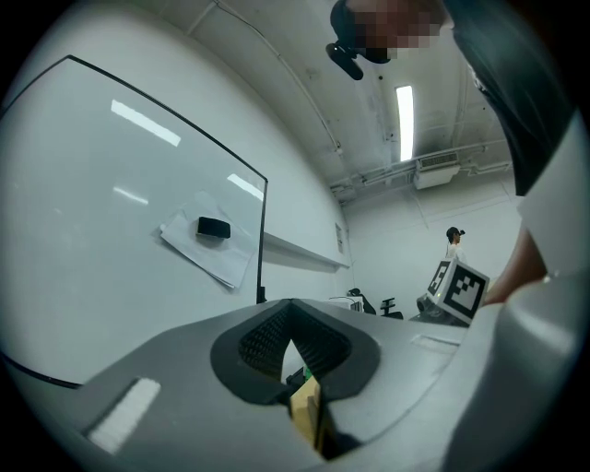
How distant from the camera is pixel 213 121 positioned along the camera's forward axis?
0.718m

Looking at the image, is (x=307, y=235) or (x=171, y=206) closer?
(x=171, y=206)

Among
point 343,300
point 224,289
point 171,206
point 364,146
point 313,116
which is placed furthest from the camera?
point 364,146

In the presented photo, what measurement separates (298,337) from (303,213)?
1.515 m

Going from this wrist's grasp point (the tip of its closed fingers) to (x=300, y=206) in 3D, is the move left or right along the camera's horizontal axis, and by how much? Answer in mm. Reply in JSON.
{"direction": "right", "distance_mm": 63}

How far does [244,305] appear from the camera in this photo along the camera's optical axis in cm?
48.2

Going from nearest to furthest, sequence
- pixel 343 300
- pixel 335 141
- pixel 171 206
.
pixel 171 206
pixel 343 300
pixel 335 141

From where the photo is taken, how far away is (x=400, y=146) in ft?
5.522

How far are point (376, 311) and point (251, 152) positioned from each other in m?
3.544

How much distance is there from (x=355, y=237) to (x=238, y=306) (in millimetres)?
3378

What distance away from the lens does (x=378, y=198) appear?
10.795 ft

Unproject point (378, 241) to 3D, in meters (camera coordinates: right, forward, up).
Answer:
(1.980, 2.995, -0.179)

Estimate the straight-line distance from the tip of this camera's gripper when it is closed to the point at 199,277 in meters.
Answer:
0.408

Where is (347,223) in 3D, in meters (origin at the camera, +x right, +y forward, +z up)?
(1.400, 3.573, 0.292)

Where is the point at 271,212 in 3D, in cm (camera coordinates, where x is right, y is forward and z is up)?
(-18.2, 106.9, 17.2)

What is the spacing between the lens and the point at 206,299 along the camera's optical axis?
0.372m

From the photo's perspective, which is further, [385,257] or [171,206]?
[385,257]

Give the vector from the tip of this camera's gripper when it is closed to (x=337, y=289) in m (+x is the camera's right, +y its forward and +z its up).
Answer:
(0.790, 2.301, -0.960)

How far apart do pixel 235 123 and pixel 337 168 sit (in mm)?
2189

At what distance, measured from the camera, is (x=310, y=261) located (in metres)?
1.784

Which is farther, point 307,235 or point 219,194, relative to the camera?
point 307,235

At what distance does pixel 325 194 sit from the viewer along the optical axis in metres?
2.658

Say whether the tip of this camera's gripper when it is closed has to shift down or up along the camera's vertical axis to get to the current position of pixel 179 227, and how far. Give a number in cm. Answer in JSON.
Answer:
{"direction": "up", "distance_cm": 7.5}

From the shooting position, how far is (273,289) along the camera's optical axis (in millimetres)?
1111

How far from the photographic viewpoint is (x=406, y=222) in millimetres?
2743

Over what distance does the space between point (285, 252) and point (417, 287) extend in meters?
2.953

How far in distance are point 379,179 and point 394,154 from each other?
0.654 m
